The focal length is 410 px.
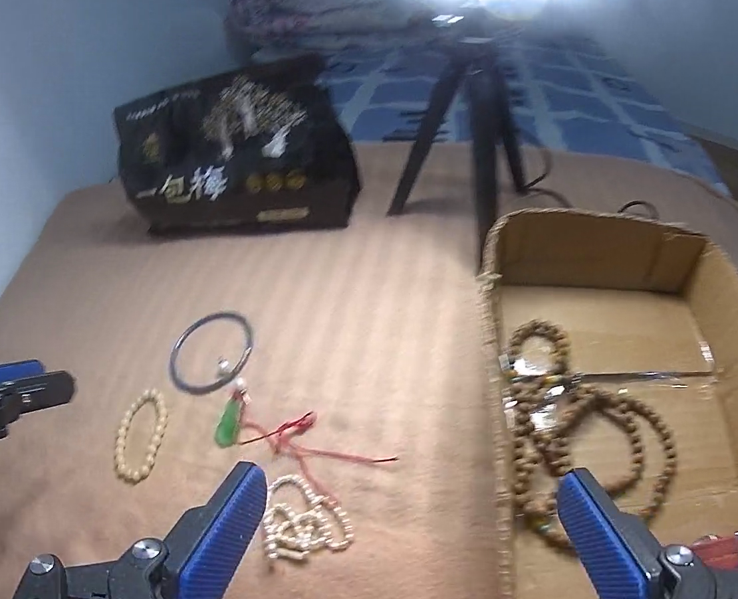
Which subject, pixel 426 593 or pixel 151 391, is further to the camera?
pixel 151 391

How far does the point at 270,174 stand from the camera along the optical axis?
0.331m

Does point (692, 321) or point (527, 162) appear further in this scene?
point (527, 162)

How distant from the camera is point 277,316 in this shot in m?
0.299

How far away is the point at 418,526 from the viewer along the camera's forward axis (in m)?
0.183

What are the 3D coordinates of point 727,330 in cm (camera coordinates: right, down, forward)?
(23.3, 1.1, 19.2)

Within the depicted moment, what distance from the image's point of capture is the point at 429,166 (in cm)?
41.2

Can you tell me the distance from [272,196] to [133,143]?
0.168 m

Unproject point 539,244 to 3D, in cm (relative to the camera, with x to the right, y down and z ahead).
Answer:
(11.1, -3.9, 25.2)

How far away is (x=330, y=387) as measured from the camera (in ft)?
0.821

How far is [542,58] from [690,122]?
954 mm

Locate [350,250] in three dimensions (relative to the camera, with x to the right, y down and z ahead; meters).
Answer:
(-0.016, -0.041, 0.338)

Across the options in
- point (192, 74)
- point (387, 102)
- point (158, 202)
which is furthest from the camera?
point (192, 74)

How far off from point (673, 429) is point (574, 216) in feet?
0.484

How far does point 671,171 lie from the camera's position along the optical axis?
1.260ft

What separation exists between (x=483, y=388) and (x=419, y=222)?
171mm

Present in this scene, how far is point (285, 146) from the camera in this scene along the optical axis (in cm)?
31.9

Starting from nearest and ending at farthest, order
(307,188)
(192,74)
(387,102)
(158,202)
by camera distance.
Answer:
(307,188) < (158,202) < (387,102) < (192,74)

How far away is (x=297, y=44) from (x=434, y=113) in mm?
831

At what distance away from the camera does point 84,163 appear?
0.577 m

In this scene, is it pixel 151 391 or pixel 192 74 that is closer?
pixel 151 391

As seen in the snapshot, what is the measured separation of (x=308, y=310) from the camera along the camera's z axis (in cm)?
29.8

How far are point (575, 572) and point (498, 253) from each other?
193 mm
